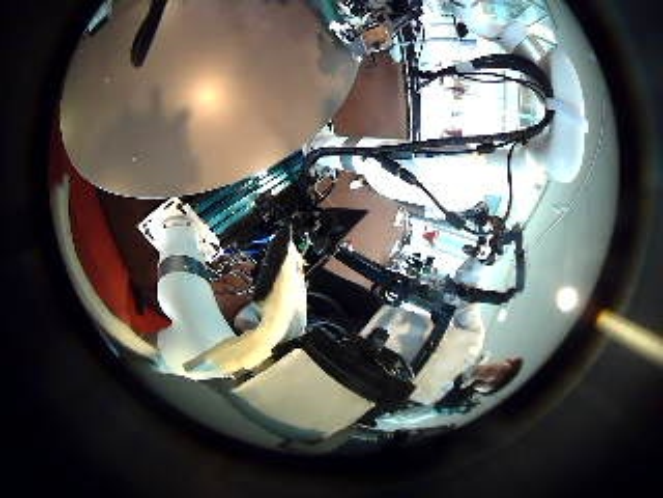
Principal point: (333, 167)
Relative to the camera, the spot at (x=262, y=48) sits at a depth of 23.9 cm.
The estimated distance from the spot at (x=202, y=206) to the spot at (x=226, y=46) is 32.5 cm.
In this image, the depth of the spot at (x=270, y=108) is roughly 28.8 cm.
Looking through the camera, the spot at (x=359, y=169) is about 36.4 cm away.
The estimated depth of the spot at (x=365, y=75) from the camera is 172.4 cm.
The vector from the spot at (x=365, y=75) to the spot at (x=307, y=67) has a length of 172.3 cm.
